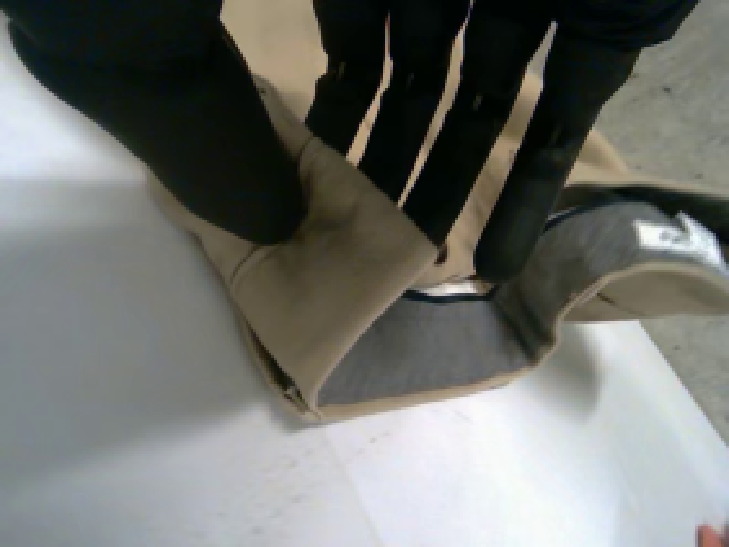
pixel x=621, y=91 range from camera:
539 millimeters
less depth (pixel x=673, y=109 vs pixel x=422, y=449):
Pixel x=422, y=449
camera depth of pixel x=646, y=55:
520 millimeters
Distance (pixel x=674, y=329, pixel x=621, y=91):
296 millimeters
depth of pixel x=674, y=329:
538 millimeters
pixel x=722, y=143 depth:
491 millimeters
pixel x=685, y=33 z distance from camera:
497 millimeters
